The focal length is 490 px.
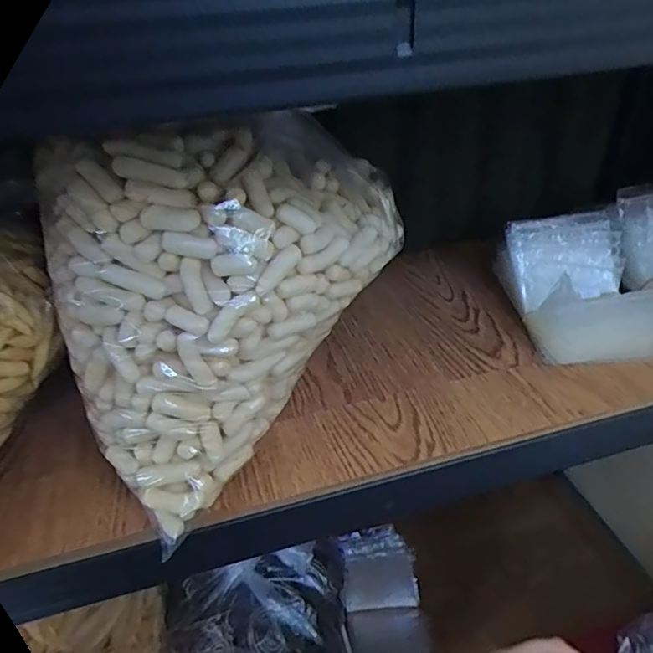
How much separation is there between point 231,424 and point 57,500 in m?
0.140

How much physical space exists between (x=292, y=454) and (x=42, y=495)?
0.181m

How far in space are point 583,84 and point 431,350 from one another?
0.345 metres

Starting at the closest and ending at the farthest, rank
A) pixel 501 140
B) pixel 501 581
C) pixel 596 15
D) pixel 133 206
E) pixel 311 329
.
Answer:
pixel 596 15
pixel 133 206
pixel 311 329
pixel 501 140
pixel 501 581

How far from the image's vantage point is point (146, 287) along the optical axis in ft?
0.961

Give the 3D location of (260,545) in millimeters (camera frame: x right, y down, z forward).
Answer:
(-47, 158, 352)

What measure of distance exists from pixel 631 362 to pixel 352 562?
497 mm

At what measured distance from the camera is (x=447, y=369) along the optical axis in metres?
0.435

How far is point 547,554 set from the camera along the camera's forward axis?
80.3cm

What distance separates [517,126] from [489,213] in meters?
0.107

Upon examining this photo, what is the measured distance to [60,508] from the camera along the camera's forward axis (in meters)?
0.341

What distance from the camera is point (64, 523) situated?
1.082 feet

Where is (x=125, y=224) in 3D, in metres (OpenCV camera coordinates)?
(-0.114, -0.058, 0.279)

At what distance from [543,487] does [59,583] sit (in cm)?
80.2

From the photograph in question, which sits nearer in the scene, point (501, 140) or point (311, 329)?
point (311, 329)

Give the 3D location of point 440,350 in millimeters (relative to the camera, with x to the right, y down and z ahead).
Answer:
(107, 22, 459)

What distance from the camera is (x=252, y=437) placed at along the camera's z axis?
34.7 cm

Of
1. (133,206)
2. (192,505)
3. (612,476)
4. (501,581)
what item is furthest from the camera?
(612,476)

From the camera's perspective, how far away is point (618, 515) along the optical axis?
32.71 inches

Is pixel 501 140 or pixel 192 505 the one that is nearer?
pixel 192 505

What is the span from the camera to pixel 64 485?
355mm

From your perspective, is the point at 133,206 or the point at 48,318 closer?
the point at 133,206

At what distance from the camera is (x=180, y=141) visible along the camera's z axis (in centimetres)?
29.1
